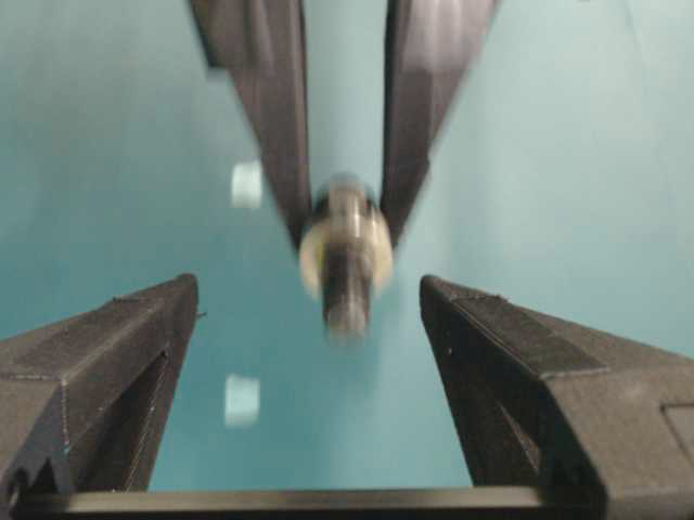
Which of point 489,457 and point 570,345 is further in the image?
point 489,457

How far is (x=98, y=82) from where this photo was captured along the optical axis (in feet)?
0.925

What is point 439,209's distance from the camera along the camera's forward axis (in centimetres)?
27.3

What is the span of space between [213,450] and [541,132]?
0.185 meters

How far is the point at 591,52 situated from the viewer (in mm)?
314

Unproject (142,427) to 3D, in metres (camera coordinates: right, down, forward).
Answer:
(-0.034, 0.031, 0.123)

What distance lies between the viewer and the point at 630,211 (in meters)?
0.282

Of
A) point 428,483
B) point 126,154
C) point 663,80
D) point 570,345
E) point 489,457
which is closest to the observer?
point 570,345

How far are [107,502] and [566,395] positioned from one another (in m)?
0.050

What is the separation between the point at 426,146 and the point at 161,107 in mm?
164

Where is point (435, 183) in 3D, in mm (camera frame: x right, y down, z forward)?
(41, -29, 278)

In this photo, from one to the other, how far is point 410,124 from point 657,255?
17.4cm

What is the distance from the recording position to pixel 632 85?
1.014 feet

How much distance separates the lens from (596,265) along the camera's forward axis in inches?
10.63

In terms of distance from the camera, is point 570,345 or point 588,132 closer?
point 570,345

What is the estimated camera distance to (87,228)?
0.256m

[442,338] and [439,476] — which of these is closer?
[442,338]

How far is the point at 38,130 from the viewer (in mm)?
271

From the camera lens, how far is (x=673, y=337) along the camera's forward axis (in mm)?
261

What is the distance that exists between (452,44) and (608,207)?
173 mm

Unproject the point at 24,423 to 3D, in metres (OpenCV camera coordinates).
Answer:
(-0.033, 0.018, 0.073)

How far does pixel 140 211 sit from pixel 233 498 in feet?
0.677

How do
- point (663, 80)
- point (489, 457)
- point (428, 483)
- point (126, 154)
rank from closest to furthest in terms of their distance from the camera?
point (489, 457) → point (428, 483) → point (126, 154) → point (663, 80)
